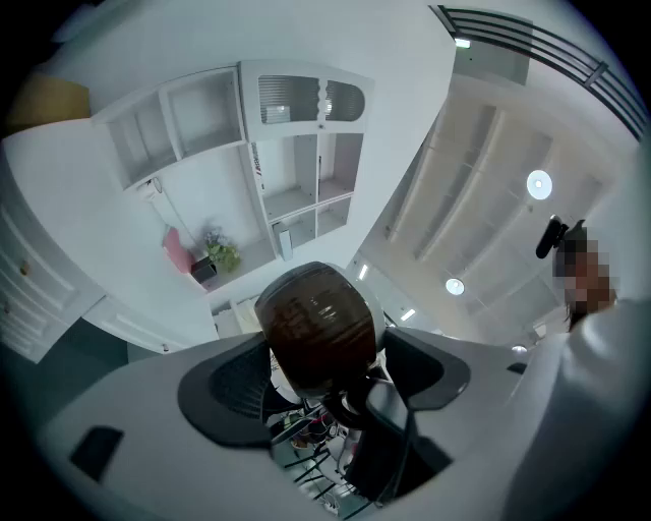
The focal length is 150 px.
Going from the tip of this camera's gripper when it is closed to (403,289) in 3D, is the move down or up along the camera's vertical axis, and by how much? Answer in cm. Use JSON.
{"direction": "down", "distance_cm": 126.9}

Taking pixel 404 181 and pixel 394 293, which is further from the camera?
pixel 394 293

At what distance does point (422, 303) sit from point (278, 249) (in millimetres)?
6500

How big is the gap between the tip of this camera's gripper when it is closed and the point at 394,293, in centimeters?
678.6

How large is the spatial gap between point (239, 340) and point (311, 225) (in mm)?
1050

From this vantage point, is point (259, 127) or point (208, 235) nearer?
point (259, 127)

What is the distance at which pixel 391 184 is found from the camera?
175.4 centimetres

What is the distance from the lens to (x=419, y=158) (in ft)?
12.112

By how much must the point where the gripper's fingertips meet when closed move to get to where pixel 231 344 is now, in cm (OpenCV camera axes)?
(-6.7, 0.0, -3.1)

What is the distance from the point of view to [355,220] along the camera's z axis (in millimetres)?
1796

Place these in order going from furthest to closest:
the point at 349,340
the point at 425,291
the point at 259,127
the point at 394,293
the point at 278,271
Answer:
the point at 394,293, the point at 425,291, the point at 278,271, the point at 259,127, the point at 349,340

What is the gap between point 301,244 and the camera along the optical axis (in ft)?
3.621

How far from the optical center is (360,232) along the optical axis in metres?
2.110

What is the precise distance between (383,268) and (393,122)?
19.819 ft

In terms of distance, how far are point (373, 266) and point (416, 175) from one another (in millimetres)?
3981

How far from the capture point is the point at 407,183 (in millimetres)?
4441

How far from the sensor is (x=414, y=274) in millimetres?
5543

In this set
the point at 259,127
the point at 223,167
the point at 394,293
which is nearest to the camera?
the point at 259,127

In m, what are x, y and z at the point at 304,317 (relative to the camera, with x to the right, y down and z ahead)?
(-0.014, 0.037, 0.091)

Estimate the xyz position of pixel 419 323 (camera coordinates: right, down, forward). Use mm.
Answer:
(3856, 2706, 5555)

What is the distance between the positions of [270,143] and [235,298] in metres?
1.340

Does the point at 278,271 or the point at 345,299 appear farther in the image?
the point at 278,271

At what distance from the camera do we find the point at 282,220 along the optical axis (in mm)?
842

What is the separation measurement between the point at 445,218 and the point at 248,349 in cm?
549.2

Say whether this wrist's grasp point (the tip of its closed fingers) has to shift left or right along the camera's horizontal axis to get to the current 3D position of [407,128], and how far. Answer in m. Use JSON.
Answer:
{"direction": "right", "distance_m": 0.825}

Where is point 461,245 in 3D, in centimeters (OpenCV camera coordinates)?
(412.9, -38.6, 383.2)

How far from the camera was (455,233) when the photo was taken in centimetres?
386.8
